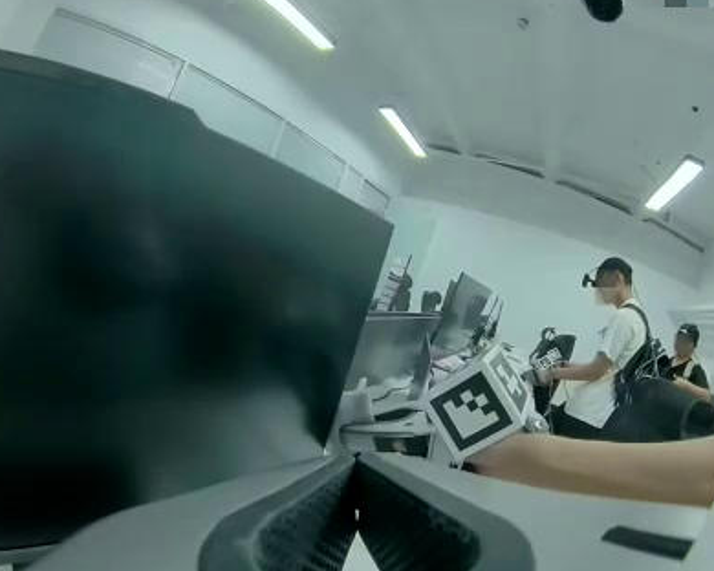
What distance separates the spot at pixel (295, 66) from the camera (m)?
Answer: Estimated at 2.652 metres.
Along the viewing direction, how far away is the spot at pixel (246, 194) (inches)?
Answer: Estimated at 6.7 inches.
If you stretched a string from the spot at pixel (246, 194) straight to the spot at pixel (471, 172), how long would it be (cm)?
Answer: About 515.3 centimetres, straight-line.
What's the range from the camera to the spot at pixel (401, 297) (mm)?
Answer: The depth is 2790 millimetres.
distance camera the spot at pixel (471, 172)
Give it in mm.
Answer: Depth: 4511 millimetres.
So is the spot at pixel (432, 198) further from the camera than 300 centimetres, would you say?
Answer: yes
